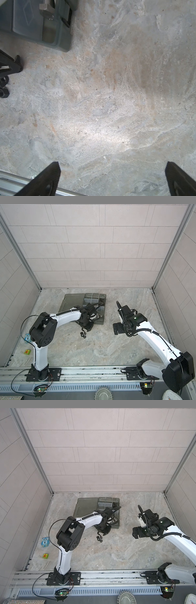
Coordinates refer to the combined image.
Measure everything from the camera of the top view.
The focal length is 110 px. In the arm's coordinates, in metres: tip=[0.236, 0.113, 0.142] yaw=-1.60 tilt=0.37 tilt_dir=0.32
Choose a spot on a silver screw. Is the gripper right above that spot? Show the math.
Silver screw: at (45, 7)
Where the gripper would land: (119, 123)
Error right in the picture ≈ -0.121 m
Error up in the picture ≈ 0.192 m
Picture right, in the arm's axes = (cos(yaw), sin(yaw)) = (cos(-1.60), sin(-1.60)) = (-0.029, -1.000)
Picture up, in the arm's axes = (-sin(yaw), cos(yaw)) = (1.000, -0.029)
Move = error right × picture right + error up × picture up = -0.121 × (-0.029, -1.000) + 0.192 × (1.000, -0.029) = (0.196, 0.115) m
New position = tip + move = (0.236, 0.113) + (0.196, 0.115) = (0.432, 0.228) m
Distance to move = √(0.196² + 0.115²) = 0.227 m
Lined up (within 0.02 m)? 0.227 ≥ 0.02, so no
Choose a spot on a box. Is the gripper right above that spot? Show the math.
Box: at (62, 44)
Where the gripper would land: (119, 123)
Error right in the picture ≈ -0.093 m
Error up in the picture ≈ 0.135 m
Picture right, in the arm's axes = (cos(yaw), sin(yaw)) = (cos(-1.60), sin(-1.60)) = (-0.029, -1.000)
Picture up, in the arm's axes = (-sin(yaw), cos(yaw)) = (1.000, -0.029)
Move = error right × picture right + error up × picture up = -0.093 × (-0.029, -1.000) + 0.135 × (1.000, -0.029) = (0.138, 0.089) m
New position = tip + move = (0.236, 0.113) + (0.138, 0.089) = (0.374, 0.202) m
Distance to move = √(0.138² + 0.089²) = 0.164 m
Lined up (within 0.02 m)? 0.164 ≥ 0.02, so no
